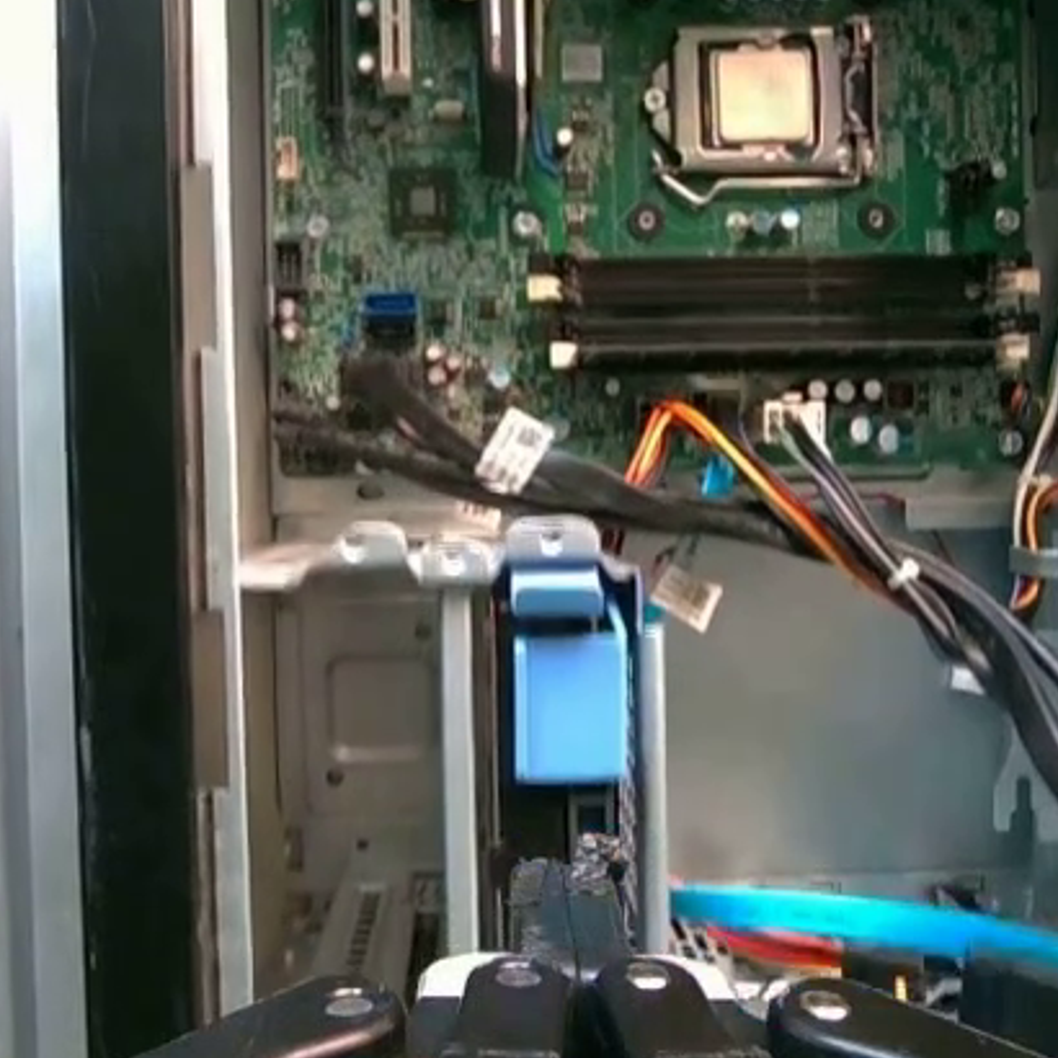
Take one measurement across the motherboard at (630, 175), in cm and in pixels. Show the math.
Physical size ≈ 24.5 cm
Edges: (272, 175), (1025, 175)
Size in pixels = 1025 - 272 = 753 px
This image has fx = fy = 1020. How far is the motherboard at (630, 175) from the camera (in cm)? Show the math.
Depth = focal length × physical size / size in pixels = 1020 × 24.5 / 753 = 33.2 cm
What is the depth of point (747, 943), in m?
0.23
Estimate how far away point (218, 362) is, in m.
0.18
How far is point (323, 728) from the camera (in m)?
0.34
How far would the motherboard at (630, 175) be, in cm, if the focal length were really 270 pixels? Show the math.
Depth = focal length × physical size / size in pixels = 270 × 24.5 / 753 = 8.8 cm
